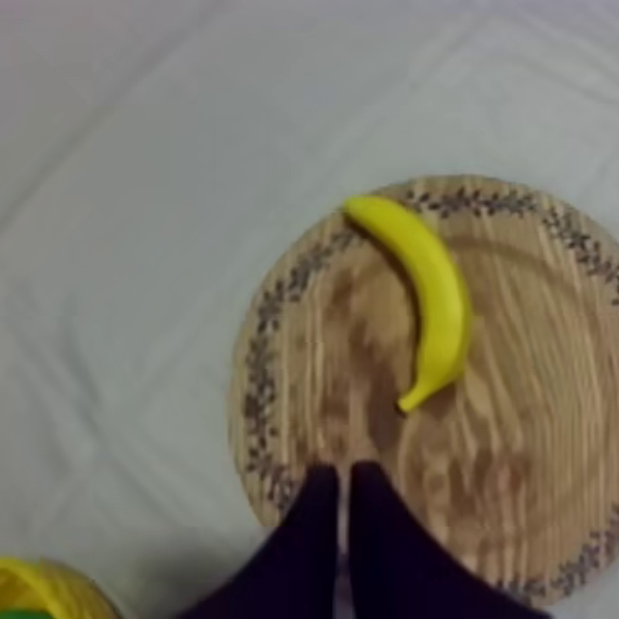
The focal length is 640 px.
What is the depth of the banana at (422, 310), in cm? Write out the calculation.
True size ≈ 14.3 cm
Endpoints: (392, 201), (443, 385)
Size in pixels = √((443 − 392)² + (385 − 201)²) = 191 px
Depth = focal length × true size ÷ size in pixels = 640 × 14.3 ÷ 191 = 47.9 cm
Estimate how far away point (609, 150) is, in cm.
47.1
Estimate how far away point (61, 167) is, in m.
0.571
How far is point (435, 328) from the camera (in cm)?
43.8
